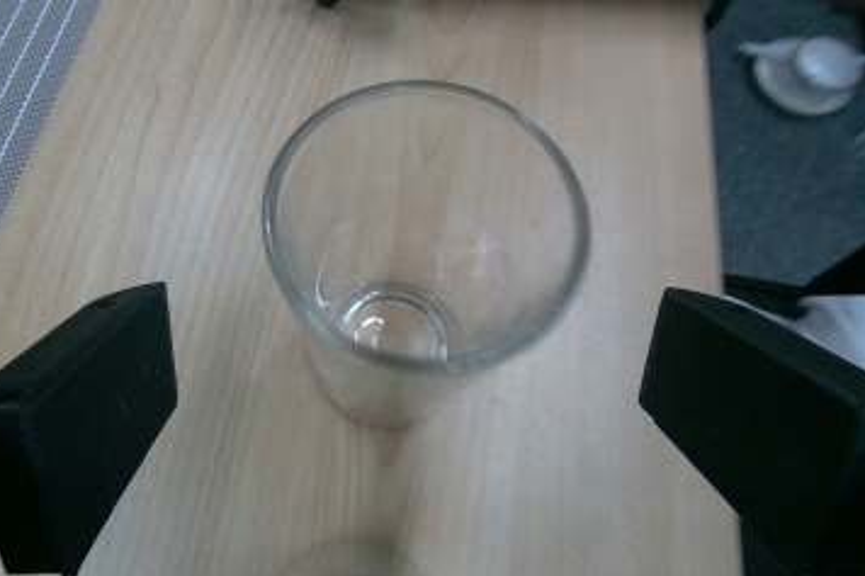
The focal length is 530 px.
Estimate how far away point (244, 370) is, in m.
0.20
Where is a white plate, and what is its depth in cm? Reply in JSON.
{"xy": [783, 88], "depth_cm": 102.4}
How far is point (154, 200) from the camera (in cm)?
22.6
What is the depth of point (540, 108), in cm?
24.4
